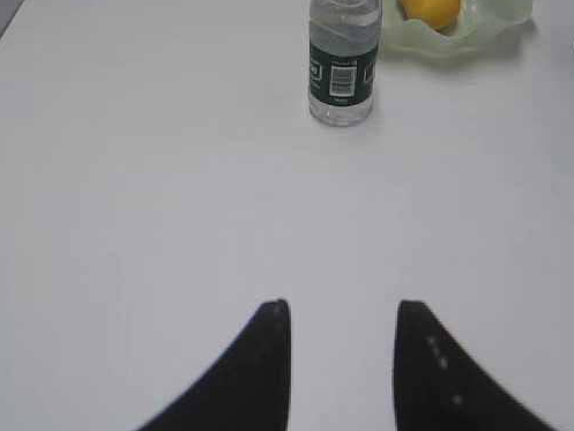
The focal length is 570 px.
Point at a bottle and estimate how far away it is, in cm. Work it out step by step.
Location: (345, 2)
Edge pixels: (309, 28), (379, 29)
Size in the image = √((379 − 309)² + (29 − 28)²) = 70 px
Actual size ≈ 5.5 cm
Depth = focal length × actual size / size in the image = 570 × 5.5 / 70 = 44.8 cm
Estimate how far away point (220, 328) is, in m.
0.370
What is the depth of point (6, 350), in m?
0.355
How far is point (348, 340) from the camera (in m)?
0.368
